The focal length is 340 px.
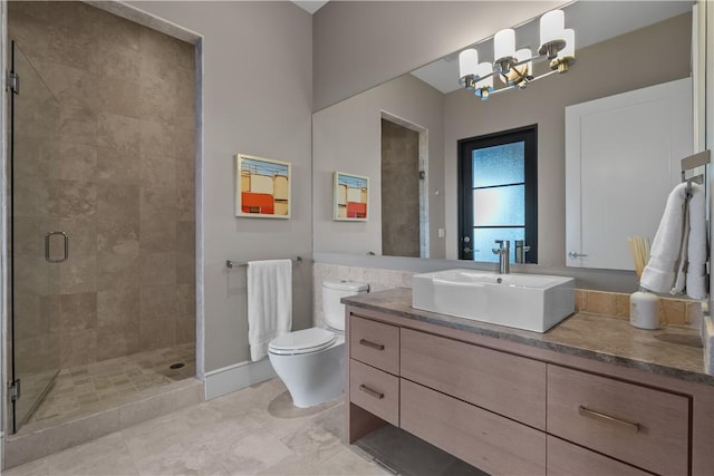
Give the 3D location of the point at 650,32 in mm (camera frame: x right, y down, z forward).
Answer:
(1175, -821, 1347)

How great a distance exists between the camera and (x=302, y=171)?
276 centimetres

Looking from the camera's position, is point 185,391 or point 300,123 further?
point 300,123

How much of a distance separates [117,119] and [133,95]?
27 centimetres

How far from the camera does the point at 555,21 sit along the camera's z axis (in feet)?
4.98

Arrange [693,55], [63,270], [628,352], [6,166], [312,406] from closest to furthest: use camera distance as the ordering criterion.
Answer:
[628,352]
[693,55]
[6,166]
[312,406]
[63,270]

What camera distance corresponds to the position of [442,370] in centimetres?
135

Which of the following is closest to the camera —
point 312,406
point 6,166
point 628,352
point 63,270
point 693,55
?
point 628,352

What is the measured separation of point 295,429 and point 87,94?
3008mm

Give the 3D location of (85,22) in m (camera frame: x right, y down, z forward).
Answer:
(-2.18, -1.72, 2.70)

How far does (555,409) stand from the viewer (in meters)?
1.07

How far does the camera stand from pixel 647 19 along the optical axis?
135cm

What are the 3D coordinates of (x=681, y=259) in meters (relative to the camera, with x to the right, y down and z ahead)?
(0.96, 0.06, 1.00)

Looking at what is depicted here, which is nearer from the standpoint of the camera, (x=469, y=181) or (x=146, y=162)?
(x=469, y=181)

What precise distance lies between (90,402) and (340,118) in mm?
2545

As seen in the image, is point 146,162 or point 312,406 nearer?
point 312,406

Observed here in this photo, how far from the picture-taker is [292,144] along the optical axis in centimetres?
270

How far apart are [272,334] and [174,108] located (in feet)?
7.71

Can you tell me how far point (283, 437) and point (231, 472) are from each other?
0.32 metres

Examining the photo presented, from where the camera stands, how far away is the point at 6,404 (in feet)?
5.28

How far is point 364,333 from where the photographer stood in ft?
5.43

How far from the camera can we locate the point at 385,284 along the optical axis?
2.32m

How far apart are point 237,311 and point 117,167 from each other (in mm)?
1723
